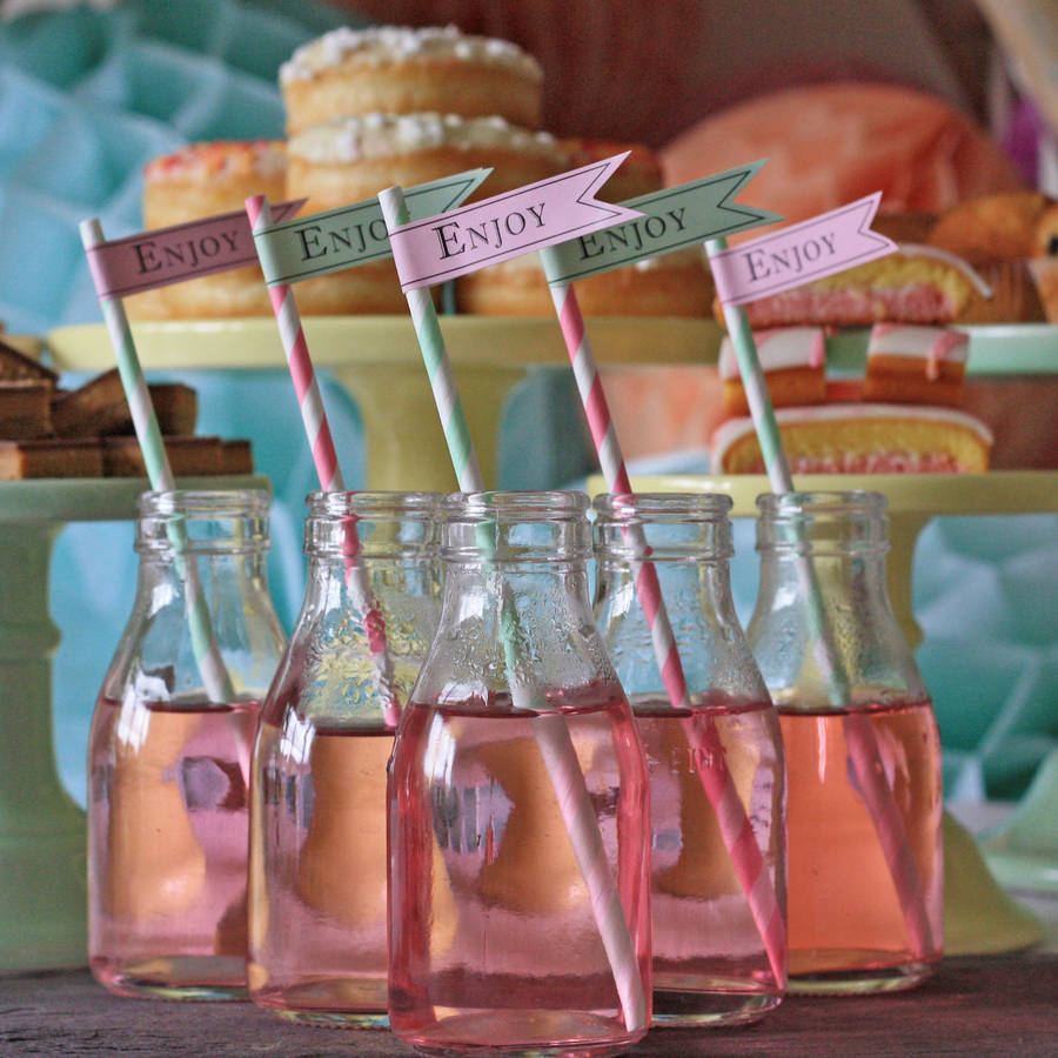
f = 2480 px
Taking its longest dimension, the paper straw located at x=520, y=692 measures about 20.7 cm.
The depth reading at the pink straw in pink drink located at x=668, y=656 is 62.6 cm.
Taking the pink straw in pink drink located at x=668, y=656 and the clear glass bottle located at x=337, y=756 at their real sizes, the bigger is the pink straw in pink drink.
